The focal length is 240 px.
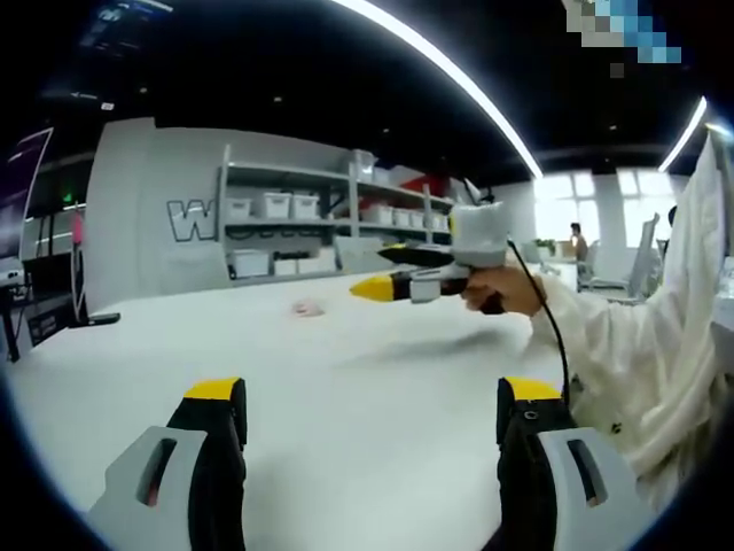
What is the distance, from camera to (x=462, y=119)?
279.7 cm

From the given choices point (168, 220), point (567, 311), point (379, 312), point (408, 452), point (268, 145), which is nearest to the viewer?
point (408, 452)

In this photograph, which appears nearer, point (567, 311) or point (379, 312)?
point (567, 311)

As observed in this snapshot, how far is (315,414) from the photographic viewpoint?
16.5 centimetres

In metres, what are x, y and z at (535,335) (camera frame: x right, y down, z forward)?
(0.232, 0.087, 0.278)

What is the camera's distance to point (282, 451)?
0.391 ft

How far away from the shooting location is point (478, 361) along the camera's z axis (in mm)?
245

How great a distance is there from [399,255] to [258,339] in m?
0.256

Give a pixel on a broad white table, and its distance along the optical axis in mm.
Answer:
[343,380], 225 mm

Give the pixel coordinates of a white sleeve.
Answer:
(642,333)

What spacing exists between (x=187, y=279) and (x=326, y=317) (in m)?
1.124

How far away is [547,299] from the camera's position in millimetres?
247

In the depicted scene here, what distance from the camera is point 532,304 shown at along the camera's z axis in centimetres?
25.9

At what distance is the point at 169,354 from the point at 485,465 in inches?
15.05

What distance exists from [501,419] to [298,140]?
139.81 inches

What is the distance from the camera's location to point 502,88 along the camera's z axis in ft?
6.337

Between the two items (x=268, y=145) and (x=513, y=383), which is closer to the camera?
(x=513, y=383)

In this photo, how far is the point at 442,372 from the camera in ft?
0.756

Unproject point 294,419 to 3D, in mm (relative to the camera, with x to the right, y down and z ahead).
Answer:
(-59, 113, 157)
